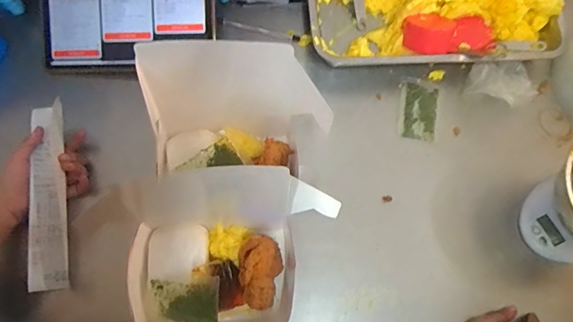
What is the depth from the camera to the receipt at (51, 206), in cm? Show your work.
Opposite edges: (55, 98), (54, 290)
True size across the view ≈ 24.2 cm
Size in the image = sqrt((55 - 54)^2 + (290 - 98)^2) = 192 px
Focal length ≈ 410 px
Depth = focal length * true size / size in the image = 410 * 24.2 / 192 = 51.7 cm
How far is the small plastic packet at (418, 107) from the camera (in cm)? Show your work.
Opposite edges: (419, 80), (415, 139)
True size across the view ≈ 9.0 cm
Size in the image = sqrt((419 - 415)^2 + (139 - 80)^2) = 59 px
Depth = focal length * true size / size in the image = 410 * 9.0 / 59 = 62.5 cm
